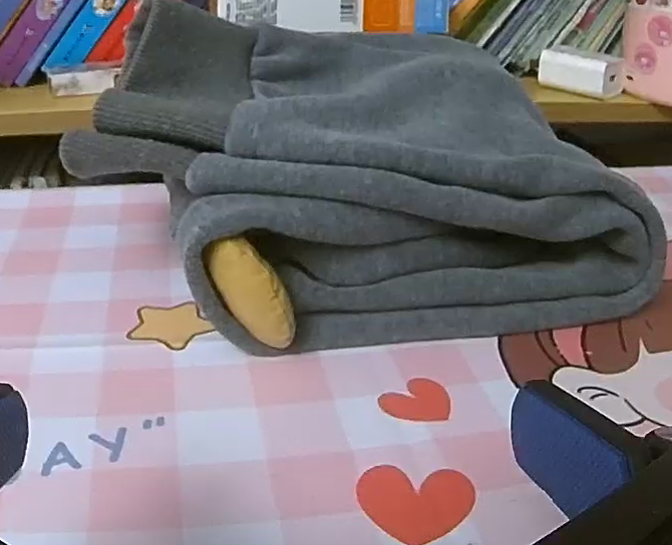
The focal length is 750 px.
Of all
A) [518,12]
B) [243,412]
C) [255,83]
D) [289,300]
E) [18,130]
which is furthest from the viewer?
[518,12]

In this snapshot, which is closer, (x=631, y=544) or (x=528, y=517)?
(x=631, y=544)

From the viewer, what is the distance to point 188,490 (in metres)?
0.198

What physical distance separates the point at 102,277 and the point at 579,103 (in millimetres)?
313

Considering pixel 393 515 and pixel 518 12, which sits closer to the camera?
pixel 393 515

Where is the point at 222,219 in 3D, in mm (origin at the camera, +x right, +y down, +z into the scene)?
(-36, -17, 237)

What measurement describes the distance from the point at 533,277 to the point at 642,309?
59 millimetres

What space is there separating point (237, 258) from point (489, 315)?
0.097m

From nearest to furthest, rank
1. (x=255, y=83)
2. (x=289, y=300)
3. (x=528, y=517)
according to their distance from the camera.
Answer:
(x=528, y=517), (x=289, y=300), (x=255, y=83)

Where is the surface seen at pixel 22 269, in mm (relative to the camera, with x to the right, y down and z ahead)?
(-135, 0, 305)

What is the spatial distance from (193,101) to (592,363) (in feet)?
0.564

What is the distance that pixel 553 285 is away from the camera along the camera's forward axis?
0.278m

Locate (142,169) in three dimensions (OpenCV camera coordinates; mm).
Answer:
(-67, -35, 252)

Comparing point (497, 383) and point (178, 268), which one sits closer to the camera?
point (497, 383)

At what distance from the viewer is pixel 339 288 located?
265 mm

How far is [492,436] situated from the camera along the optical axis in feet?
0.734

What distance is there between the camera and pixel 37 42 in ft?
1.410

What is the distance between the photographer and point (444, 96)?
0.312 m

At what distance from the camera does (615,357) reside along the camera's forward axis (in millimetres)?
263

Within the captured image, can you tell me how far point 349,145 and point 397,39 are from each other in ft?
0.430

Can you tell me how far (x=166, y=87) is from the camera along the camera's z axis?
0.896 feet

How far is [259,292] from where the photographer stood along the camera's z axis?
0.795 feet

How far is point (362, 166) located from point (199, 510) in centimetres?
12.3
